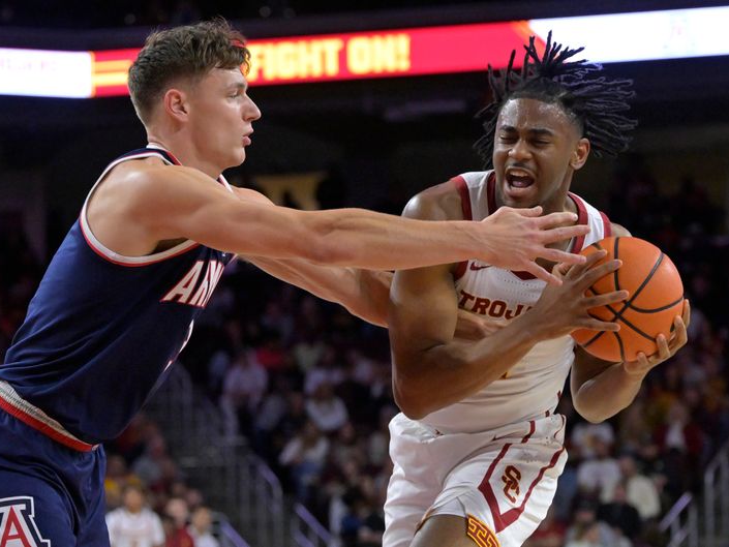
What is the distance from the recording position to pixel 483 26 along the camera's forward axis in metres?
12.8

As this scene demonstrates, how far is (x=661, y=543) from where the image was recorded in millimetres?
11310

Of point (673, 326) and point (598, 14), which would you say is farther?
point (598, 14)

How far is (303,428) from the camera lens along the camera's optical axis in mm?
13669

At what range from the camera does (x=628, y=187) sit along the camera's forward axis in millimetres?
16617

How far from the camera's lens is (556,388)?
4.69 meters

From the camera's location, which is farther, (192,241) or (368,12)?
(368,12)

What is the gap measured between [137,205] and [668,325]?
177cm

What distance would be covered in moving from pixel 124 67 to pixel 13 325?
149 inches

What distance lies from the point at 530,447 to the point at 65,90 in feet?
35.3

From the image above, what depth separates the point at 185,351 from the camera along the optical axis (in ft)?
52.8

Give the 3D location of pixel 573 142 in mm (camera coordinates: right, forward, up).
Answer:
(768, 4405, 483)

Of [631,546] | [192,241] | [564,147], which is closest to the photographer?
[192,241]

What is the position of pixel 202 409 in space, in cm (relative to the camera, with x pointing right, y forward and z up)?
(-196, 1452, -165)

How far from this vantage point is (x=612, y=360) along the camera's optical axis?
4.12 m

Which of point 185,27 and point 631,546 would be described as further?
point 631,546

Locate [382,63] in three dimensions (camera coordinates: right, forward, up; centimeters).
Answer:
(20, 1336, 234)

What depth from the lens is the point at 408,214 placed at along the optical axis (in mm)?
4343

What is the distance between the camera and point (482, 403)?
14.8 feet

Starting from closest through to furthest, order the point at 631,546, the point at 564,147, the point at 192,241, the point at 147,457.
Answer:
the point at 192,241 < the point at 564,147 < the point at 631,546 < the point at 147,457

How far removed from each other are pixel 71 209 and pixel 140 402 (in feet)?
52.6

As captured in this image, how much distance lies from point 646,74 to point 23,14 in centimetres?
849

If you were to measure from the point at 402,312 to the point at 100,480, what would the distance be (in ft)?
3.90
